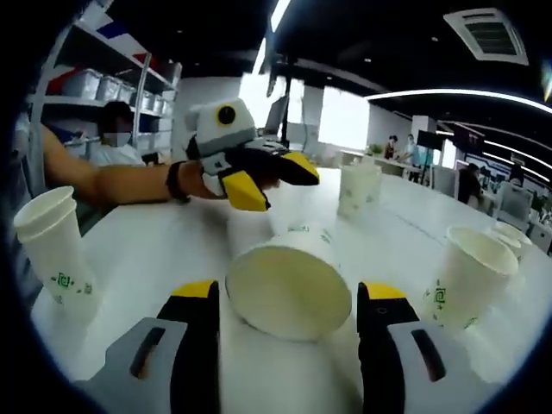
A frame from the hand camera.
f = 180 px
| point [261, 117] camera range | 405 cm |
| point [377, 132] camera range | 481 cm |
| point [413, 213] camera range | 36 cm |
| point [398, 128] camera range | 490 cm |
